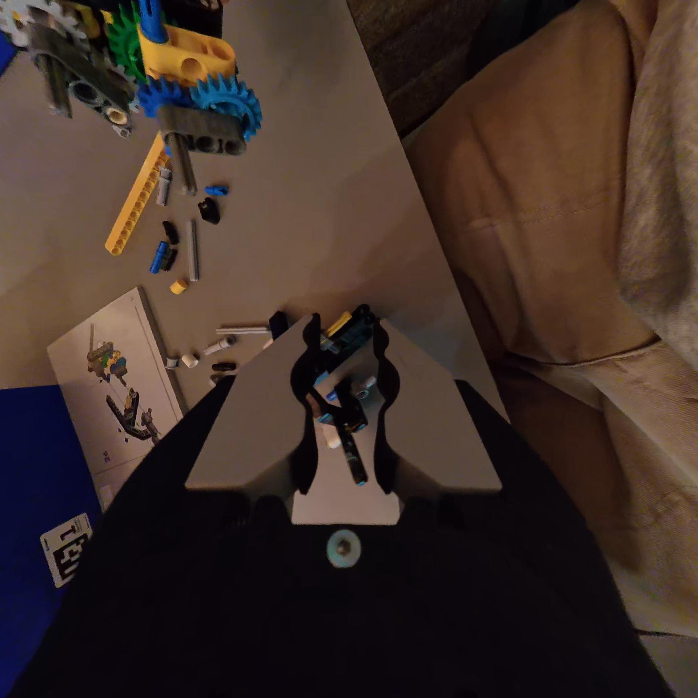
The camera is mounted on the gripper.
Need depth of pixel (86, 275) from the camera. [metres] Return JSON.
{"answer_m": 0.238}
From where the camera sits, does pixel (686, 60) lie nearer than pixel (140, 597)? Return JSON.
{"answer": false}
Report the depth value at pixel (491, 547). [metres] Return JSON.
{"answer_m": 0.051}
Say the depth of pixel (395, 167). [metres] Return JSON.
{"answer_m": 0.153}
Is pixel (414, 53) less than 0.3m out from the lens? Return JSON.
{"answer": false}
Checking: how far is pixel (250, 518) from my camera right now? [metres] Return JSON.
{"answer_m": 0.065}
